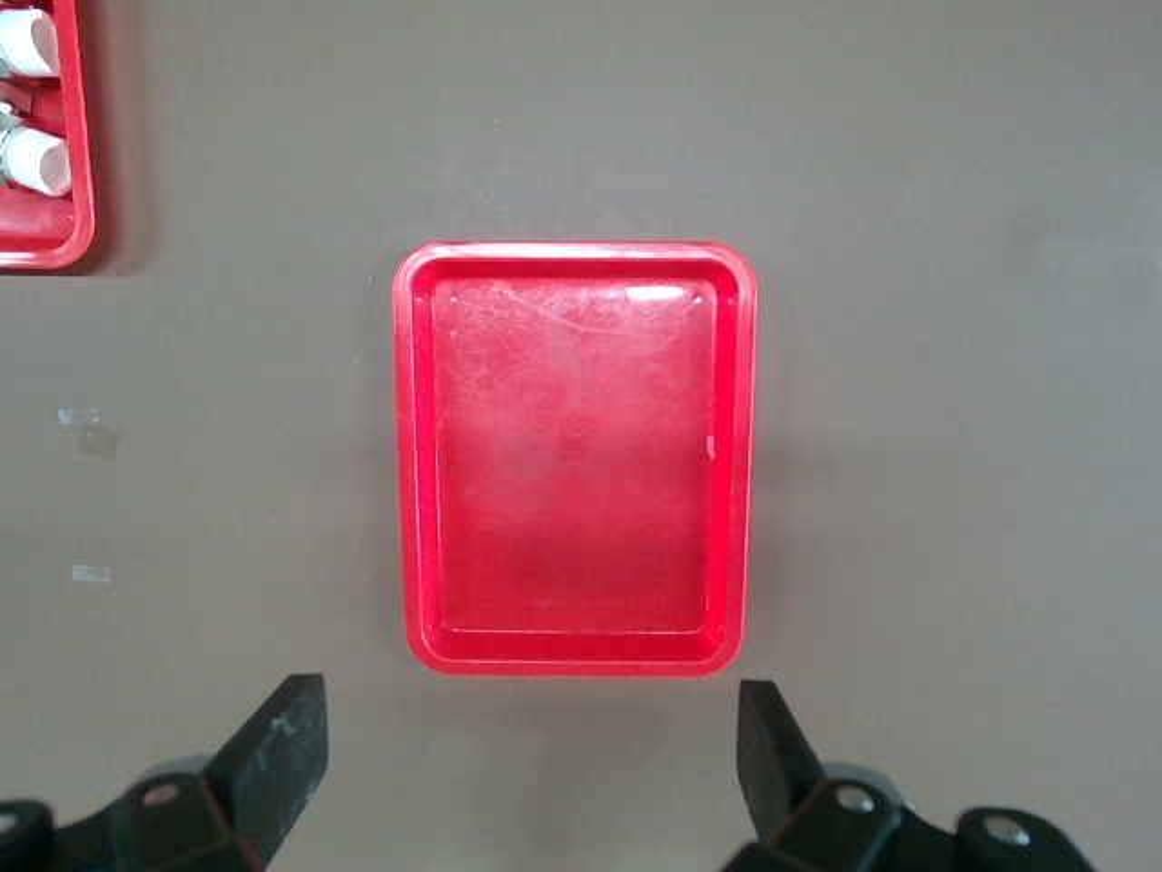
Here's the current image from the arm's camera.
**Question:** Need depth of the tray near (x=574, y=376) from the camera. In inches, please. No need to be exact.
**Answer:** 21

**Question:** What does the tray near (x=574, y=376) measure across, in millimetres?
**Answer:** 261

